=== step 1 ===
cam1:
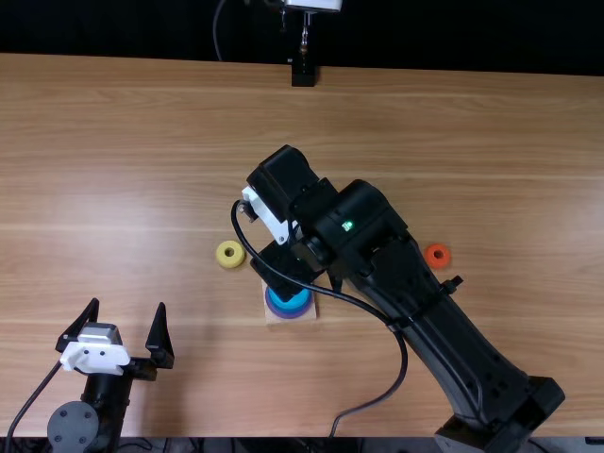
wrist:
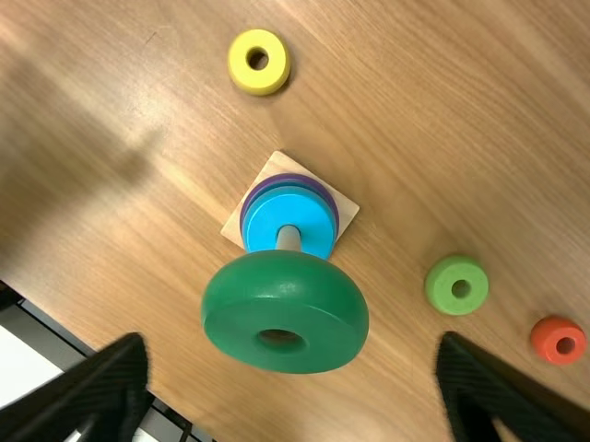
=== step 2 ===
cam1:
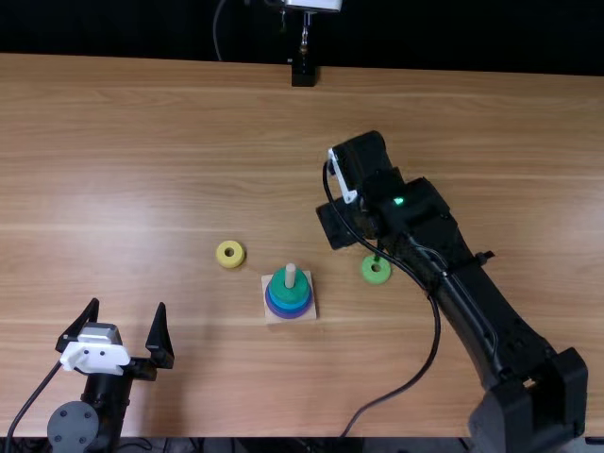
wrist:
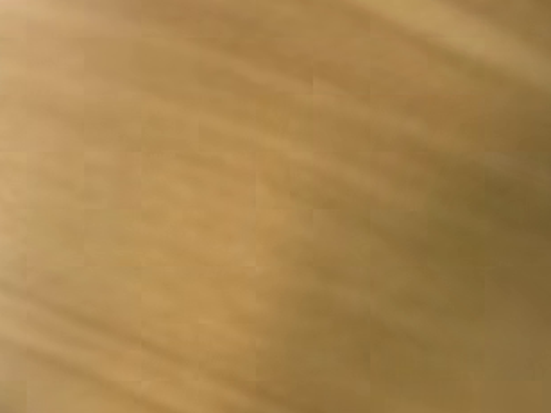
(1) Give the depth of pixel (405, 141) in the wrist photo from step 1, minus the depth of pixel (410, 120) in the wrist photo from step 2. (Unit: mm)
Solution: 61
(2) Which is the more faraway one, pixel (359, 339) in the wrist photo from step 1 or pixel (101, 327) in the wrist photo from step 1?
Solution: pixel (101, 327) in the wrist photo from step 1
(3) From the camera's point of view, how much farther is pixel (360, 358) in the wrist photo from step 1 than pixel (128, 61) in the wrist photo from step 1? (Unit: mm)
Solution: 50
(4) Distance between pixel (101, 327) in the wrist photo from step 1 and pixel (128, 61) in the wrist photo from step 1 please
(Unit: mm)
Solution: 237
